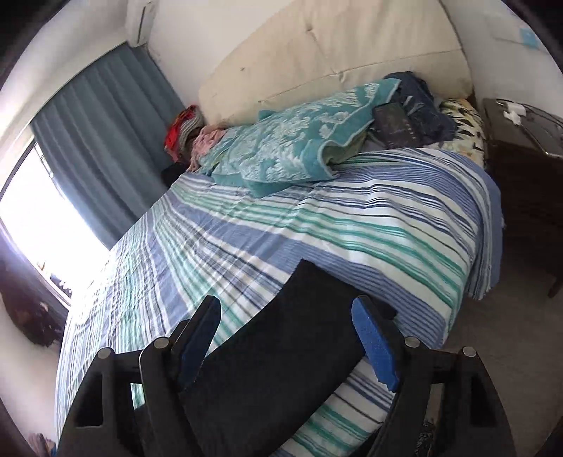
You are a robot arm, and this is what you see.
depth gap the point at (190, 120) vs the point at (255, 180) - 130.9 centimeters
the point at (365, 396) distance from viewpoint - 14.6 centimeters
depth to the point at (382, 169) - 32.5 centimeters
